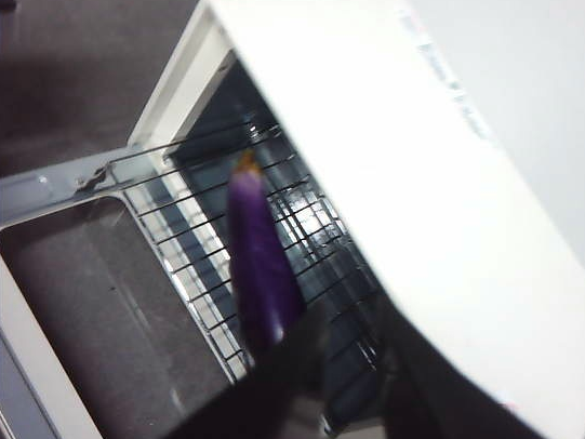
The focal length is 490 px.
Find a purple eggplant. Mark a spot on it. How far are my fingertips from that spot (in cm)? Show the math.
Where the fingertips would meet: at (354, 315), depth ≈ 12.3 cm
Purple eggplant: at (270, 303), depth ≈ 33.2 cm
Forward = object depth − fingertip depth = 33.2 − 12.3 = 20.9 cm
Right of the fingertips ≈ -5.5 cm
Down from the fingertips ≈ 4.2 cm
Distance = √(forward² + right² + down²) = √(20.9² + (-5.5)² + 4.2²) = 22.0 cm
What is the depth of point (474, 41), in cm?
66.6
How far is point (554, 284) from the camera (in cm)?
37.1
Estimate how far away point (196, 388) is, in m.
0.38
